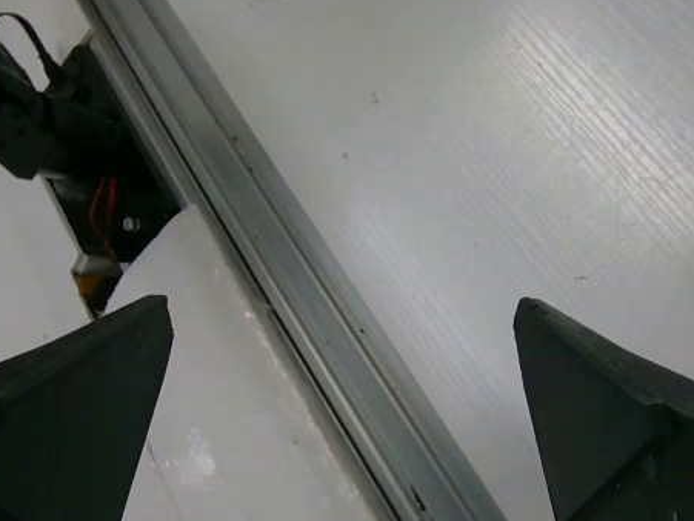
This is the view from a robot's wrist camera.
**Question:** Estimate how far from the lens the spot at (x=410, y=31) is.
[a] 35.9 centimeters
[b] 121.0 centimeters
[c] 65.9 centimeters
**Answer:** [a]

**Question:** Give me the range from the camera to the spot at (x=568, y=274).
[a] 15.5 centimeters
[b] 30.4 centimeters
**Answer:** [b]

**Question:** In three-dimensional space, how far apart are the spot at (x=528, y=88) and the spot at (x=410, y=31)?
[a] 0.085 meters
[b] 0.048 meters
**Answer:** [a]

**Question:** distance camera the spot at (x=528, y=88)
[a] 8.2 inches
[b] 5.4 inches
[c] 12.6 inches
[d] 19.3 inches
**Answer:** [c]

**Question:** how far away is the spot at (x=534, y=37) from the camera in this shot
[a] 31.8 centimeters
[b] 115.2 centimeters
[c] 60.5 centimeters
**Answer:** [a]

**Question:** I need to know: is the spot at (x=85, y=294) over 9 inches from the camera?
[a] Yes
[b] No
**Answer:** [a]

